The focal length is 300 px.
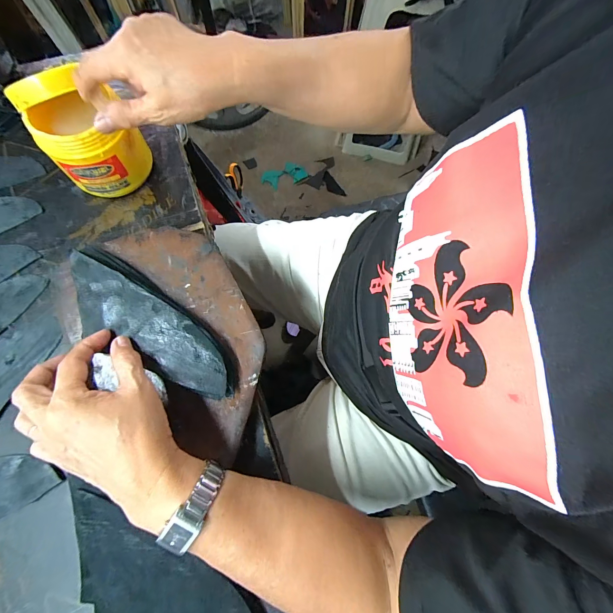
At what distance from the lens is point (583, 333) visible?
14.4cm

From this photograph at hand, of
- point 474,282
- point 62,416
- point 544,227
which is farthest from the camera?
point 62,416

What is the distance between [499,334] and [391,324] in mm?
87

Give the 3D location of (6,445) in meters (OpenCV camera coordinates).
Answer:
(-0.278, 0.130, 0.279)

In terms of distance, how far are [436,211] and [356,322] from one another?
0.153m

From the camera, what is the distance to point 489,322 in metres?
0.173

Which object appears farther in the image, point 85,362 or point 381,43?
point 381,43

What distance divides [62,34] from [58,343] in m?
1.401

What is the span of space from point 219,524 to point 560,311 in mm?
246

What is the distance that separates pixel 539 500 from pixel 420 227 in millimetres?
177

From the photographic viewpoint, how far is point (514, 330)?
0.164 metres

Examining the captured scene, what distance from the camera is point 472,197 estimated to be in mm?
189

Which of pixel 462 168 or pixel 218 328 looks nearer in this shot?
pixel 462 168

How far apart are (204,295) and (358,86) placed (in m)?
0.255

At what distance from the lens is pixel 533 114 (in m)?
0.158

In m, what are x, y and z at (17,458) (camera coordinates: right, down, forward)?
(-0.264, 0.139, 0.274)

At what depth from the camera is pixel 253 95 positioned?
0.270m

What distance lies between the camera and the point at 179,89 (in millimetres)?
248

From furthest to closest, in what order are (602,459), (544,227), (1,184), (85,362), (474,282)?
(1,184) → (85,362) → (474,282) → (544,227) → (602,459)

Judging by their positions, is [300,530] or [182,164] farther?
[182,164]

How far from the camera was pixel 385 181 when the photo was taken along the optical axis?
125.1 cm

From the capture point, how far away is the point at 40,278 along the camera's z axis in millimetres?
332

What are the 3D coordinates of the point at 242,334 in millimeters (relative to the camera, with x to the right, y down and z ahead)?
(-64, 28, 302)
